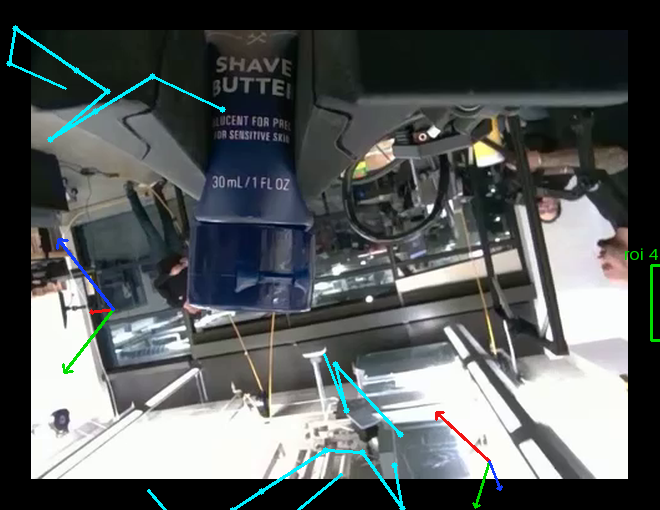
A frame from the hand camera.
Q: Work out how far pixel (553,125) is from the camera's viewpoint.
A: ~6ft
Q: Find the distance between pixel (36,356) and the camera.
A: ~14ft
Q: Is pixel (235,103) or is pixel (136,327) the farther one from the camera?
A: pixel (136,327)
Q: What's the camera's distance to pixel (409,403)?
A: ~11ft
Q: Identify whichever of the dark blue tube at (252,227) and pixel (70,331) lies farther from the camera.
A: pixel (70,331)
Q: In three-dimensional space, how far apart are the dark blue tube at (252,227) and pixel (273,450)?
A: ~13ft
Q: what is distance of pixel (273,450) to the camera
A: ~12ft
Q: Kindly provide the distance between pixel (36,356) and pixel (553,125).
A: ~18ft
